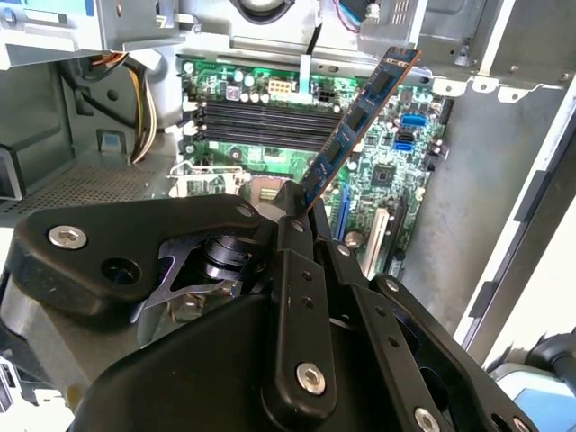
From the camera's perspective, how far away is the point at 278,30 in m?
0.304

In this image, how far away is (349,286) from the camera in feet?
0.331

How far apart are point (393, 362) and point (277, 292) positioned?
1.18 inches

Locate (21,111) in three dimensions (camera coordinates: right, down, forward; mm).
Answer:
(-199, -78, 263)

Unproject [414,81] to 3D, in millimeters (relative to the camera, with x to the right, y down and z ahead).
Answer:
(114, -120, 318)

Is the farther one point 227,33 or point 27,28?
point 227,33

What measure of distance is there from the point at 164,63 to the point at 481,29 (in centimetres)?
27.4

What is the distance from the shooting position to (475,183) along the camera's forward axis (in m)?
0.288

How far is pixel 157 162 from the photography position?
1.095ft

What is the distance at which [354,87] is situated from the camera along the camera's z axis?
1.030 feet

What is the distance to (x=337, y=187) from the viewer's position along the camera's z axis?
0.360m

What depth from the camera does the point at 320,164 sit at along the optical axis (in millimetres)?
151

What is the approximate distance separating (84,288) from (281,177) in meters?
0.292

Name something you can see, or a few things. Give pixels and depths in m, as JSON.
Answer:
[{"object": "ram", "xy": [355, 126], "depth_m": 0.135}]

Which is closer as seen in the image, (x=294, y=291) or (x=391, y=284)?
(x=294, y=291)

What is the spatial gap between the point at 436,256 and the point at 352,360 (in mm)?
289

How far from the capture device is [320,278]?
97 mm

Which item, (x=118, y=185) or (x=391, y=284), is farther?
(x=118, y=185)
